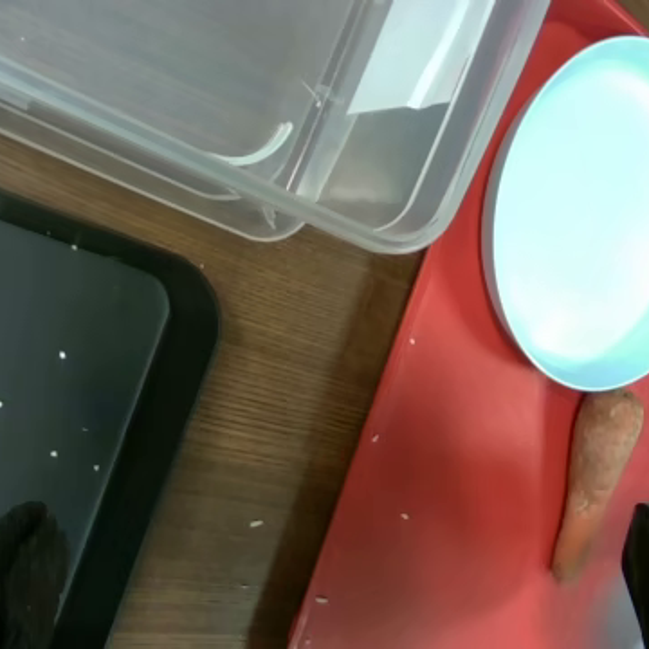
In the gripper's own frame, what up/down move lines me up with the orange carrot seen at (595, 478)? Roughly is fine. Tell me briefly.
It's 15 centimeters down.
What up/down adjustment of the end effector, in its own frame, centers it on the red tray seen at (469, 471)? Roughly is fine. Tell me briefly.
Move 14 centimeters down.
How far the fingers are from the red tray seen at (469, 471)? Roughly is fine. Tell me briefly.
The red tray seen at (469, 471) is 24 centimeters away.
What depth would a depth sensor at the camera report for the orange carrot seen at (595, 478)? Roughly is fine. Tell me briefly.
Maybe 34 centimeters.
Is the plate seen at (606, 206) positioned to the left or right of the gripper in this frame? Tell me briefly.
I'd say right.
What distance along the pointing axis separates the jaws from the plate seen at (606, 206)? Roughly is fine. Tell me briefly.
Still 25 centimeters.
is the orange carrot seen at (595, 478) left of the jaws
no
